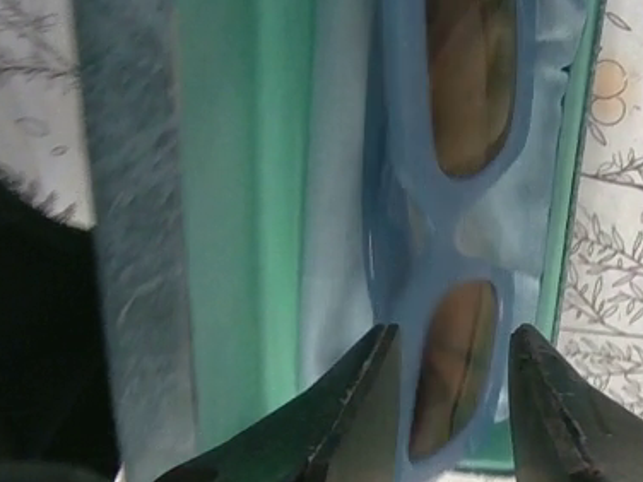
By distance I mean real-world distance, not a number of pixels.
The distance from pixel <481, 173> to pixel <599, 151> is 0.04 meters.
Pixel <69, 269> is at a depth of 0.14 meters.
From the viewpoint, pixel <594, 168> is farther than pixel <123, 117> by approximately 0.07 meters.
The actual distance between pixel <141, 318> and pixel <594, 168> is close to 0.12 meters.
